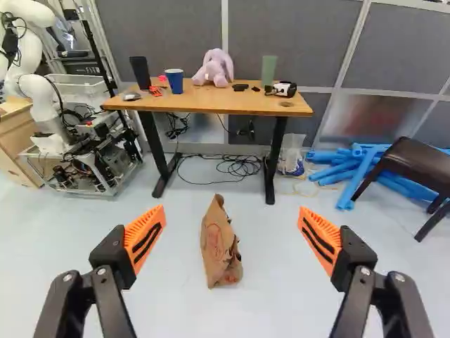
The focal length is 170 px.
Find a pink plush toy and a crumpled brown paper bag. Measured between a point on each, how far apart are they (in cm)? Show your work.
Pink plush toy: pixel (214, 68), depth ~ 107.1 cm
Crumpled brown paper bag: pixel (220, 247), depth ~ 80.8 cm
Offset across the image ~ 102.7 cm
Depth offset = 107.1 - 80.8 = 26.3 cm
Straight-line distance = sqrt(offset across the image**2 + depth offset**2) = sqrt(102.7**2 + 26.3**2) = 106.0 cm
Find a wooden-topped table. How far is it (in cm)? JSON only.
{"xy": [211, 105], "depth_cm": 87.1}
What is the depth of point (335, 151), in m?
1.638
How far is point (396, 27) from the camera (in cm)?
103.3
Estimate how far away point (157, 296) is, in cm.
83.6
